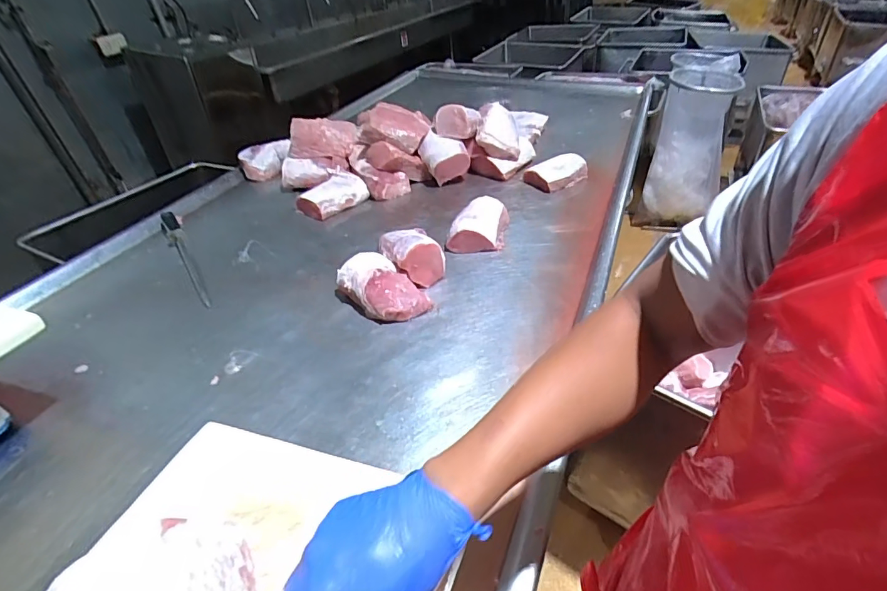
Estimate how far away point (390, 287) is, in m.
0.871
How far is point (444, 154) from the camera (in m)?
1.269
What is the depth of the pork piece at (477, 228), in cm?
108.9
